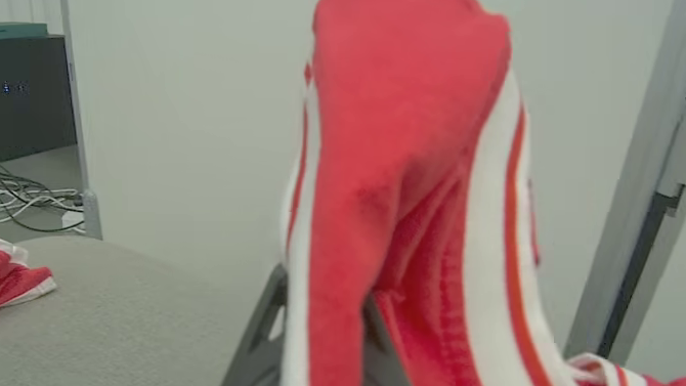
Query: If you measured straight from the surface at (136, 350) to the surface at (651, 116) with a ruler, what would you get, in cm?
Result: I'd say 51.4 centimeters.
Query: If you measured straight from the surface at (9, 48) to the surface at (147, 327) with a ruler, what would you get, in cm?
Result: I'd say 182.7 centimeters.
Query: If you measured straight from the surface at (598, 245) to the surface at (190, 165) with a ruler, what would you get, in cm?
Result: I'd say 64.1 centimeters.
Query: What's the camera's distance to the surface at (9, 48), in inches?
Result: Its depth is about 70.5 inches.
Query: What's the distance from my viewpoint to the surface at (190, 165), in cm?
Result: Maybe 87.3 centimeters.
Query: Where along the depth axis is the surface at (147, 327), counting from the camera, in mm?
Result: Its depth is about 422 millimeters.
